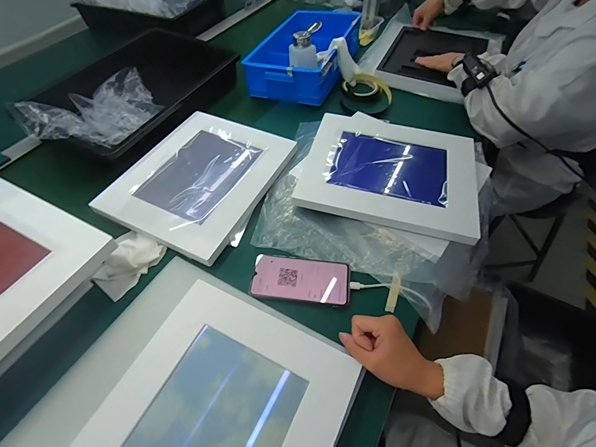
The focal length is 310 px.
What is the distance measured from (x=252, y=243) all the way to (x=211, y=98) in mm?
493

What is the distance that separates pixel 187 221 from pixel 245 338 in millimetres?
220

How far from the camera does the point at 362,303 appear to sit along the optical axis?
1.513ft

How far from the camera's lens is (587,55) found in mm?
586

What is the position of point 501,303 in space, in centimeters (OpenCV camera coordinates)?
(62.7, 24.6, 97.1)

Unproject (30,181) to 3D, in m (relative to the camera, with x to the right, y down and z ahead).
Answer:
(-0.548, -0.087, 0.643)

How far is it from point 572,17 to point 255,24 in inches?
34.46

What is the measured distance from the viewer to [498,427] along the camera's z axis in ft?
1.135

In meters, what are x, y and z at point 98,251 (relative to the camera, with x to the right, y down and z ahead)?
(-0.246, 0.035, 0.388)

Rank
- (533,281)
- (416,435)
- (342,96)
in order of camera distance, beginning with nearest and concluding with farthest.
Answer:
(416,435) → (342,96) → (533,281)

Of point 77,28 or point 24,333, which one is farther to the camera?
point 77,28

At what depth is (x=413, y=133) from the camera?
0.637 m

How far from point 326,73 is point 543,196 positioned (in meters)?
0.659

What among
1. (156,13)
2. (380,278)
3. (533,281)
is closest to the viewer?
(380,278)

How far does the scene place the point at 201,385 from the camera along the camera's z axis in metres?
0.379

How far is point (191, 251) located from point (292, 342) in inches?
8.11

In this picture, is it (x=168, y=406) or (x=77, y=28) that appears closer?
(x=168, y=406)

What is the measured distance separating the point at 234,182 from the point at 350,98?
37.3 cm

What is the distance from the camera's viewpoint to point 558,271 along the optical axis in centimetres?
124.4

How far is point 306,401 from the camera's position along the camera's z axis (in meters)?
0.371

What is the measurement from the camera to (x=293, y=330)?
1.352 ft

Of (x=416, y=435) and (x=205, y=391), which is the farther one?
(x=416, y=435)

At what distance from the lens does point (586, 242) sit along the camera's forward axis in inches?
49.38
